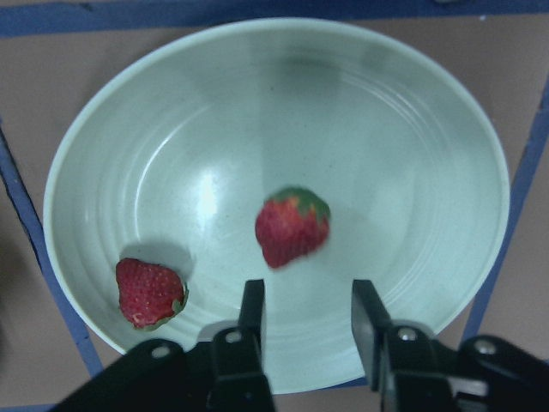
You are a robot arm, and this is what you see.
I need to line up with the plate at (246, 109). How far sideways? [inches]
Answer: 1.0 in to the left
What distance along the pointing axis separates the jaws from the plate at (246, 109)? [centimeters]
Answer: 1.2 cm
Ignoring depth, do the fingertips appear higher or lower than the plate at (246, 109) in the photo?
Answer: lower
